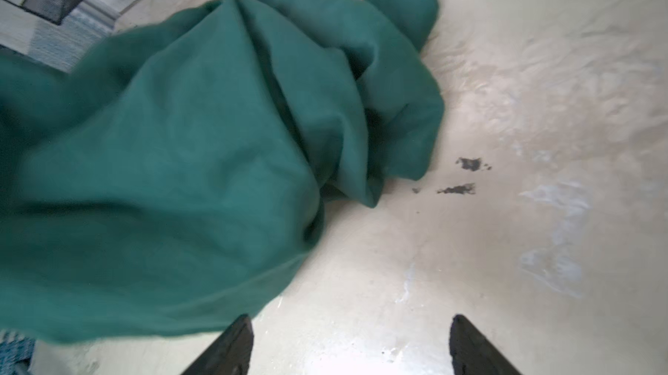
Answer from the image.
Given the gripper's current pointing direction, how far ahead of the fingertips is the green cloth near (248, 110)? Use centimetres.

7.0

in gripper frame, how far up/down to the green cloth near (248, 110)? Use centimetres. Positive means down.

-6.5

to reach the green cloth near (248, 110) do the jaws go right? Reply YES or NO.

NO.

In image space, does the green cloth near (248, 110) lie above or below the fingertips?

Above.

